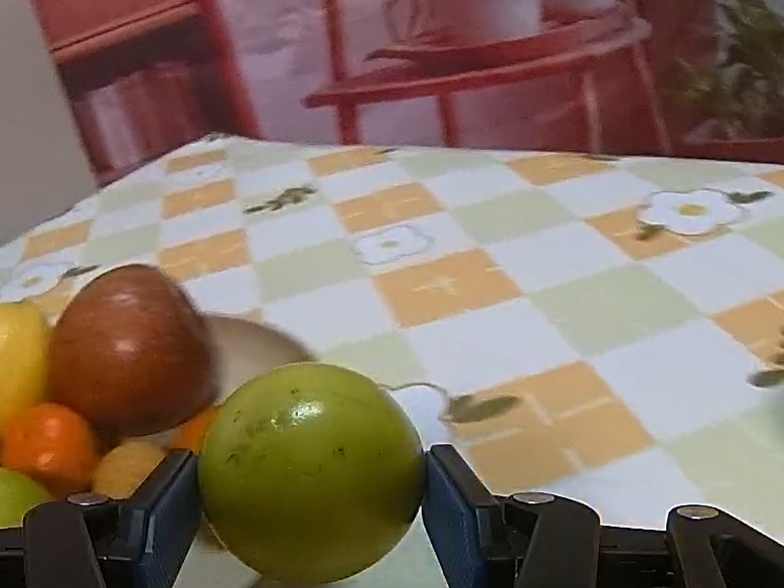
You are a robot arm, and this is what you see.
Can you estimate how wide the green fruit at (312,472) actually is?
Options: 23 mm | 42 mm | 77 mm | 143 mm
42 mm

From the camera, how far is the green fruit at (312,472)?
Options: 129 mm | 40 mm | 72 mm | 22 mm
129 mm

